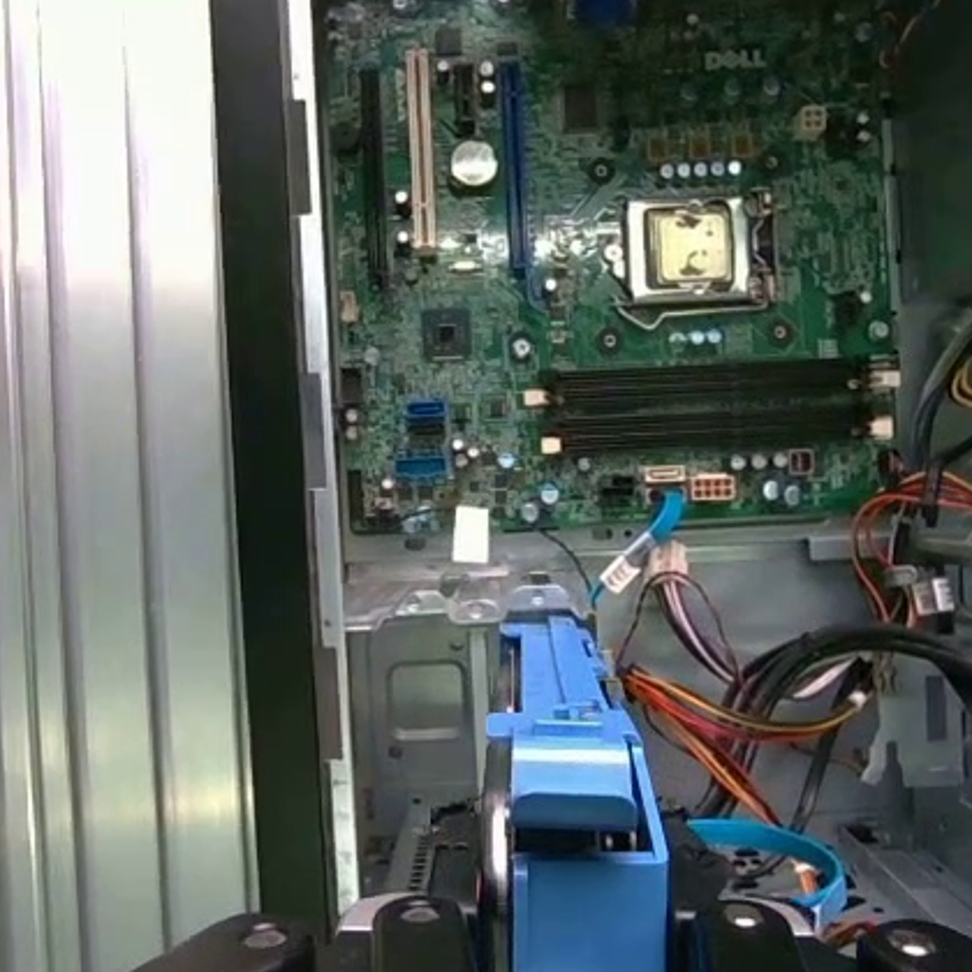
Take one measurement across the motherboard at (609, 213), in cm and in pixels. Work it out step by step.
Physical size ≈ 21.8 cm
Edge pixels: (603, 23), (620, 518)
Size in pixels = √((620 - 603)² + (518 - 23)²) = 495 px
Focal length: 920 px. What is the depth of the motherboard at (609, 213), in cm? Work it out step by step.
Distance from the camera = focal length × physical size / size in pixels = 920 × 21.8 / 495 = 40.5 cm
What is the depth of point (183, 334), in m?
0.422
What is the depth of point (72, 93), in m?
0.423
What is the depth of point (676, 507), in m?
0.363
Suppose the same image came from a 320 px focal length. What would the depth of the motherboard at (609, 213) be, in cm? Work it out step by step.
Distance from the camera = focal length × physical size / size in pixels = 320 × 21.8 / 495 = 14.1 cm
